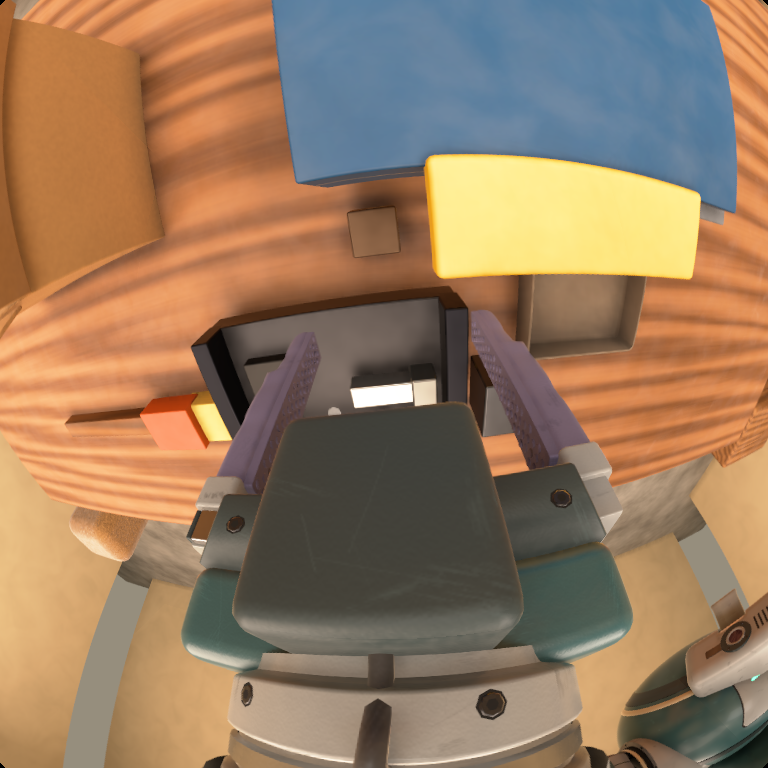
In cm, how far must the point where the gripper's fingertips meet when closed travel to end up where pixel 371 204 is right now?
15.2

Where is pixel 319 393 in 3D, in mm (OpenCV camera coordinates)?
(-60, 9, 298)

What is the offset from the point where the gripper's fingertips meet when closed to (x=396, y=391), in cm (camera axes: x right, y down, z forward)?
(0.5, 3.2, 10.6)

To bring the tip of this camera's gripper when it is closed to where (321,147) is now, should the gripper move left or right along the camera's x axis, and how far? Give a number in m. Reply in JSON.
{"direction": "left", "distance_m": 0.033}

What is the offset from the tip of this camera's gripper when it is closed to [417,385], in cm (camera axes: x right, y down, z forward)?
(2.2, 2.7, 9.4)

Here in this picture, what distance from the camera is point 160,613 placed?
2453mm

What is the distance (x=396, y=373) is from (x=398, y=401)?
25mm

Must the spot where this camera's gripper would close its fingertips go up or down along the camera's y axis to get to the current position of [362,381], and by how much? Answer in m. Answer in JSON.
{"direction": "down", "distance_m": 0.023}

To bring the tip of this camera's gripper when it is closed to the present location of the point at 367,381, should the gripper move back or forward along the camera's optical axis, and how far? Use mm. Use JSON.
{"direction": "forward", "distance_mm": 111}

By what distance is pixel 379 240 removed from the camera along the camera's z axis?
234 millimetres

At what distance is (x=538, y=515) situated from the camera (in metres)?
0.05

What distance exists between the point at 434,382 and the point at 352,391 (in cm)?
6.9

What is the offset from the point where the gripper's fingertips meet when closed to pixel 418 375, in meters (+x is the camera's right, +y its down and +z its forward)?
(0.023, 0.019, 0.099)

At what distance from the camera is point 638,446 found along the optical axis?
421mm

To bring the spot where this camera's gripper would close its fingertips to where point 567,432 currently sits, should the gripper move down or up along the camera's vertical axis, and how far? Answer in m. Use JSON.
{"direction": "down", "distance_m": 0.039}

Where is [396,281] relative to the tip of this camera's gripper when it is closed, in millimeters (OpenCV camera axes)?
(6, -68, 120)

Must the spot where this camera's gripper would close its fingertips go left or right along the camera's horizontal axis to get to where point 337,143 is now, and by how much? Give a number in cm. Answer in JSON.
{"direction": "left", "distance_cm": 2.6}

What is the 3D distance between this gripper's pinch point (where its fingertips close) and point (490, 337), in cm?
5.3

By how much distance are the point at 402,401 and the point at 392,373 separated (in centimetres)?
2.6

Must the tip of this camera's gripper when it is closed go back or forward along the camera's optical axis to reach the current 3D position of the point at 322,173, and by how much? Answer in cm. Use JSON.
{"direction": "back", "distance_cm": 4.3}
